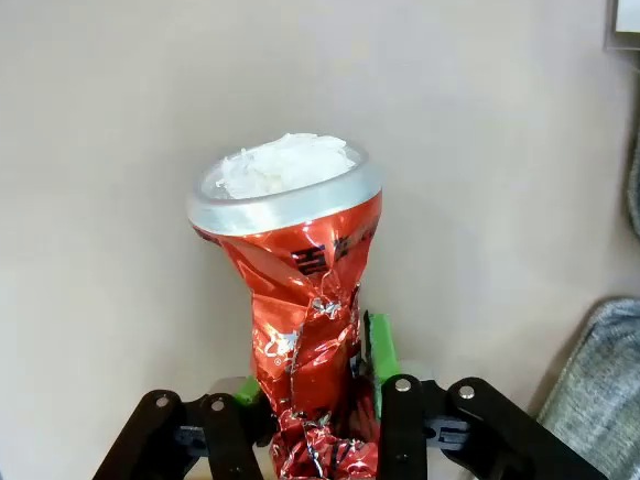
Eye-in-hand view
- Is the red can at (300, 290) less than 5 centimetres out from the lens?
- nope
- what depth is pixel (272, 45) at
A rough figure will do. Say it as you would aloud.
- fourteen centimetres
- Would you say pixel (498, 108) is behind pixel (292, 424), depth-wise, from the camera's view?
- yep
